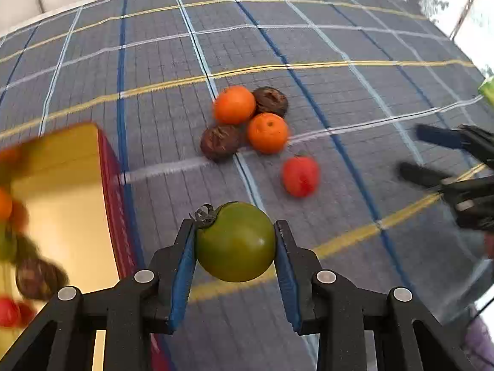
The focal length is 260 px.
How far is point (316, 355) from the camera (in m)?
0.146
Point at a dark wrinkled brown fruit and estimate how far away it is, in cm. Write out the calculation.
Pixel: (222, 142)
Edges: (200, 143), (241, 143)
Apparent span = 241 - 200 = 41 px
Physical span: about 3.5 cm
Depth = focal length * physical span / apparent span = 260 * 3.5 / 41 = 22.2 cm
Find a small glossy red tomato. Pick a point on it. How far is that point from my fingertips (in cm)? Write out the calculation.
Where the fingertips would meet: pixel (233, 226), depth: about 13.1 cm
Small glossy red tomato: pixel (299, 171), depth: about 20.1 cm
Forward = object depth - fingertip depth = 20.1 - 13.1 = 7.0 cm
Right of the fingertips: about 5.2 cm
Down from the fingertips: about -2.5 cm
Distance = sqrt(forward^2 + right^2 + down^2) = sqrt(7.0^2 + 5.2^2 + (-2.5)^2) = 9.1 cm
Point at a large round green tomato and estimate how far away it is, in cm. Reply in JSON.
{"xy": [236, 249], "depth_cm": 9.7}
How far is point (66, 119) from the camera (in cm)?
24.9
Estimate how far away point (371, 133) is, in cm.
26.3
